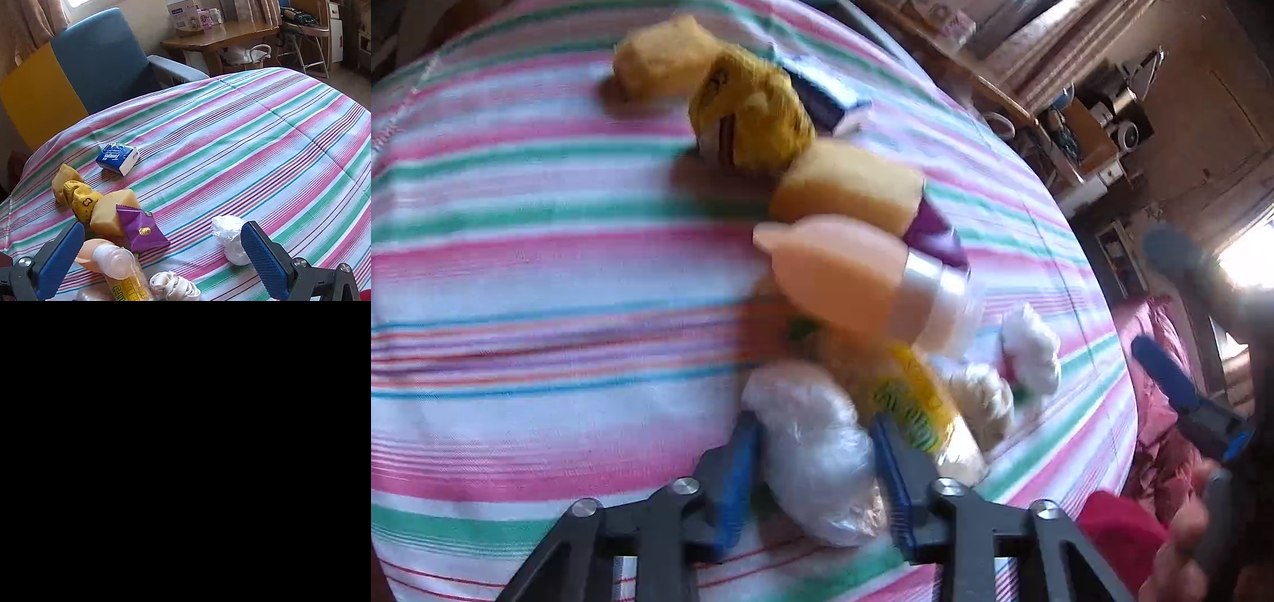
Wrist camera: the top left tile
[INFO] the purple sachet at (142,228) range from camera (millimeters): 187
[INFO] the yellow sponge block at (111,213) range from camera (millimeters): 205
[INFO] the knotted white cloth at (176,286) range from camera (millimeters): 144
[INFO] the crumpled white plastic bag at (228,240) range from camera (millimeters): 159
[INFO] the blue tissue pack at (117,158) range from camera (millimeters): 308
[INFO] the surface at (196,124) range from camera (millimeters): 358
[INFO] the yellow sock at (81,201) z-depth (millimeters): 233
